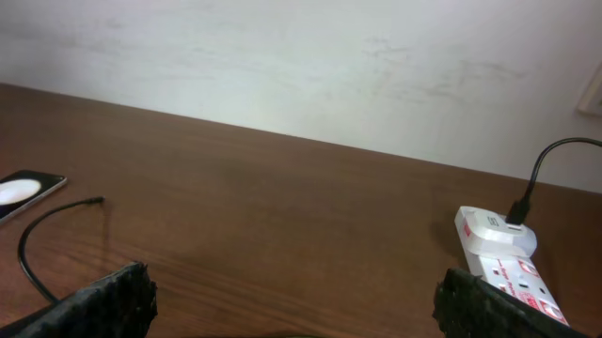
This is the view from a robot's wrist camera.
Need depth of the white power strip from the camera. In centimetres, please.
30.9 centimetres
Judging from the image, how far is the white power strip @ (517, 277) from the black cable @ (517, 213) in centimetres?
6.8 centimetres
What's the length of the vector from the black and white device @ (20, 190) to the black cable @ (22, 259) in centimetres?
14.8 centimetres
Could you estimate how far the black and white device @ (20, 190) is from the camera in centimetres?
38.7 centimetres
